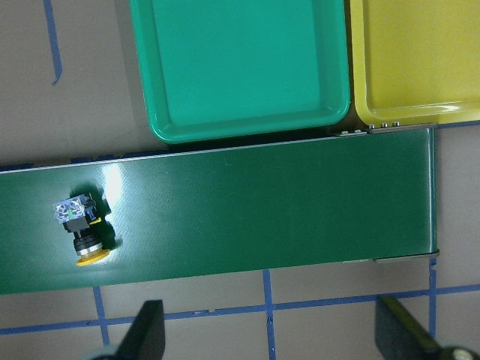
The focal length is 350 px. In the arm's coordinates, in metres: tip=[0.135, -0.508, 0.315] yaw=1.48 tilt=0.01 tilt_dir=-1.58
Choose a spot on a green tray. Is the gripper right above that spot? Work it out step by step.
Green tray: at (232, 67)
Spot straight below the gripper: (253, 205)
Offset right in the picture ≈ -0.022 m
Offset up in the picture ≈ 0.169 m
Picture right, in the arm's axes = (cos(yaw), sin(yaw)) = (cos(1.48), sin(1.48)) = (0.091, 0.996)
Picture up, in the arm's axes = (-sin(yaw), cos(yaw)) = (-0.996, 0.091)
Move = offset right * picture right + offset up * picture up = -0.022 * (0.091, 0.996) + 0.169 * (-0.996, 0.091) = (-0.170, -0.007) m
New position = tip + move = (0.135, -0.508) + (-0.170, -0.007) = (-0.035, -0.515) m
Length of the move = sqrt((-0.170)^2 + (-0.007)^2) = 0.170 m
Lined up (within 0.02 m)? 0.170 >= 0.02, so no
